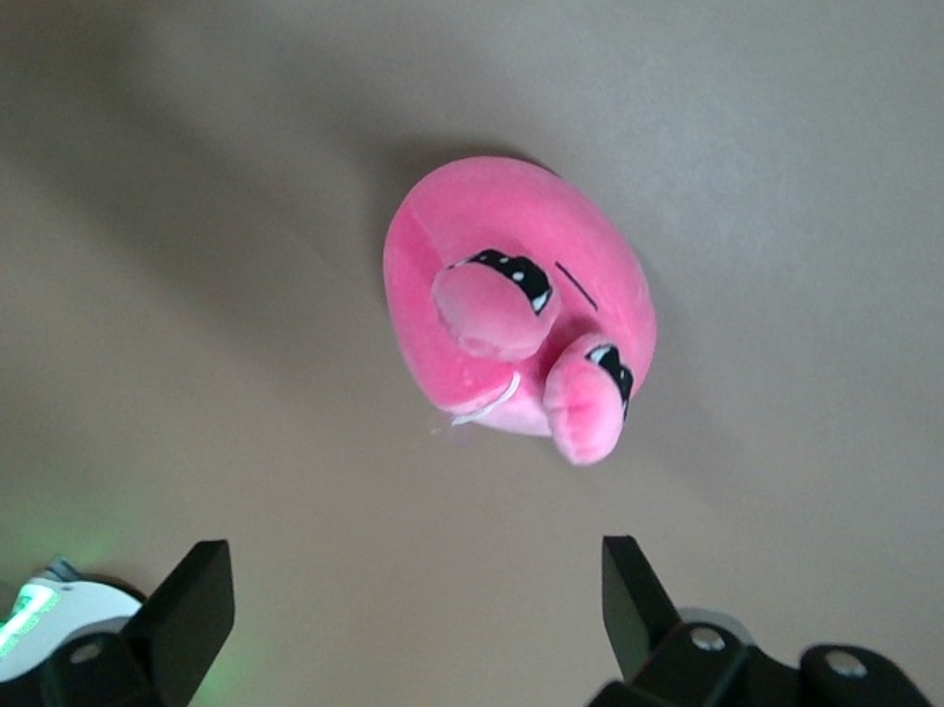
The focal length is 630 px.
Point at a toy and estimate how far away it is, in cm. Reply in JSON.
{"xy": [517, 293], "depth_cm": 27.4}
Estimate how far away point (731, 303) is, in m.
0.438
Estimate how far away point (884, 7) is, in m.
0.371
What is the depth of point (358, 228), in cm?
46.5
